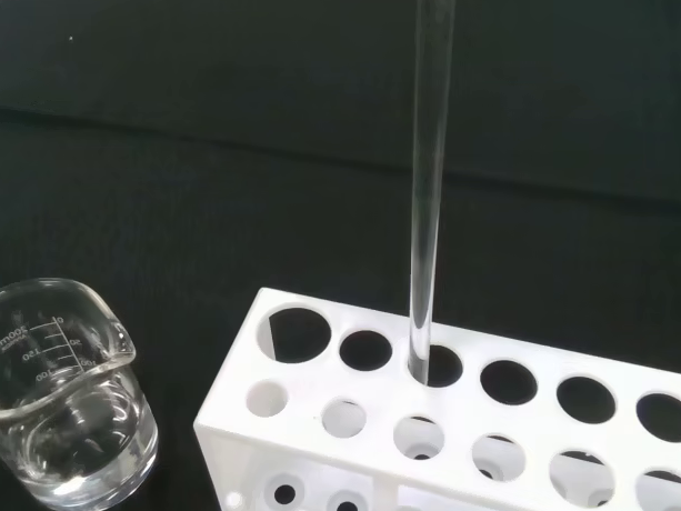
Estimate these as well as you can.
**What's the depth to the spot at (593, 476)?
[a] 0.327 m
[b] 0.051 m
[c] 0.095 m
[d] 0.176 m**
[a]

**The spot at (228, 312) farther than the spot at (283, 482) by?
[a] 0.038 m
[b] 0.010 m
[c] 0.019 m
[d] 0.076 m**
[d]

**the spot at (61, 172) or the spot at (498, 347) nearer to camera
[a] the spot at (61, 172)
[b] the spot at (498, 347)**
[b]

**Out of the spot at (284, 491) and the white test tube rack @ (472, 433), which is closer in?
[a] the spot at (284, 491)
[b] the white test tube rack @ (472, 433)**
[b]

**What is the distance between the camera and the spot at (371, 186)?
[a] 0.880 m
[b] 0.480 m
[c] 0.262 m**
[b]

